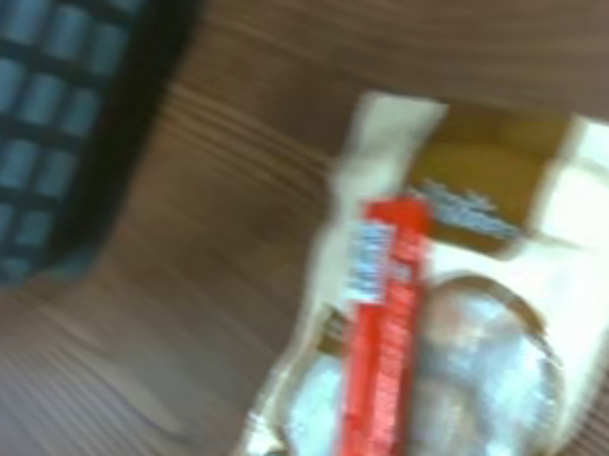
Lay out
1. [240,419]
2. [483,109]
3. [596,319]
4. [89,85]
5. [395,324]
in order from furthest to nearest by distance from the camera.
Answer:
[89,85] > [240,419] > [483,109] > [395,324] > [596,319]

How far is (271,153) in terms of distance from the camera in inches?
14.91

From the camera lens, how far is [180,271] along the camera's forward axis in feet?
1.345

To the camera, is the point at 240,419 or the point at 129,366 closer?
the point at 240,419

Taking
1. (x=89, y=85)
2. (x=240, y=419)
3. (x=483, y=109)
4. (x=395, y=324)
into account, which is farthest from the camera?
(x=89, y=85)

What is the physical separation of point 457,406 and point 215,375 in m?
0.159

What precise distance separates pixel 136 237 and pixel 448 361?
243 mm

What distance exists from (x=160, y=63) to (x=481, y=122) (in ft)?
0.727

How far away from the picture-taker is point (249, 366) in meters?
0.362

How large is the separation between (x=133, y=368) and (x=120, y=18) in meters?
0.192

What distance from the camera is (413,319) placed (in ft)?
0.873

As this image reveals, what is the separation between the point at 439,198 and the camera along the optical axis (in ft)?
0.927

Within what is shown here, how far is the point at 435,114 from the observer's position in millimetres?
313

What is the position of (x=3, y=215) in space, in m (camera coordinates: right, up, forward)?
(-0.156, 0.006, 0.403)

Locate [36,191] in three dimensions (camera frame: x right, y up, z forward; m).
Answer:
(-0.141, 0.019, 0.409)

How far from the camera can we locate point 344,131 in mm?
349

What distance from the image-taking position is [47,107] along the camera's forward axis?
393 mm

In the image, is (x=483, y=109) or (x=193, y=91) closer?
(x=483, y=109)

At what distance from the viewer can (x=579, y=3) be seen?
0.917 feet

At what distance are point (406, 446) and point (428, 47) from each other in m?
0.176

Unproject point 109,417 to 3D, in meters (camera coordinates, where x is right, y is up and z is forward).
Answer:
(-0.111, -0.110, 0.429)

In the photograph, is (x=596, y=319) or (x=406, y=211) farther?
(x=406, y=211)

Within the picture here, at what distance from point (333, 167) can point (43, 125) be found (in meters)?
0.157
